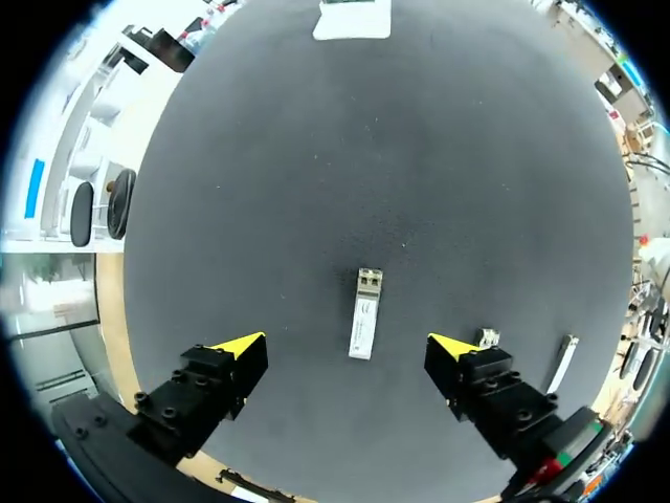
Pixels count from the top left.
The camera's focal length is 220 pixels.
Distance from camera to the point at (x=181, y=181): does it exceed 300 mm? Write 1 for yes and 0 for no.
0

Can you tell how far the point at (x=253, y=270) is from the camera, in mm?
148

Is the point at (x=497, y=403) nearer than 20 mm to the camera or not? Write 1 for yes and 0 for no.
0

What's the distance between the point at (x=253, y=270) and the point at (x=527, y=314), in mm?
205

Give me the range from the camera to the point at (x=527, y=314). Measure in mm.
118

Does the point at (x=466, y=213) fall at a range of less than 280 mm from the camera? Write 1 for yes and 0 for no.
1

